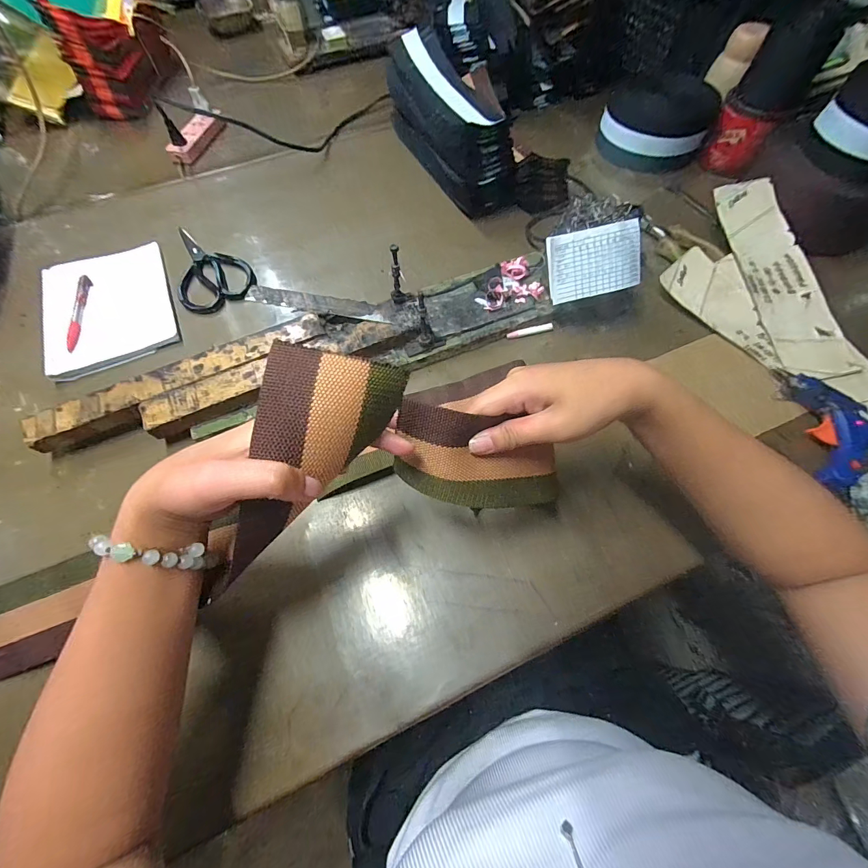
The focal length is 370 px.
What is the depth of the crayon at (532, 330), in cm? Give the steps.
Edges: (506, 336), (553, 326)
Physical span ≈ 6.3 cm
Span in pixels = √((553 - 506)² + (336 - 326)²) = 48 px
Depth = focal length × physical span / span in pixels = 370 × 6.3 / 48 = 48.6 cm
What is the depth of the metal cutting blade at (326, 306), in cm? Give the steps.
Edges: (245, 296), (388, 318)
Physical span ≈ 17.6 cm
Span in pixels = √((388 - 245)² + (318 - 296)²) = 145 px
Depth = focal length × physical span / span in pixels = 370 × 17.6 / 145 = 44.9 cm
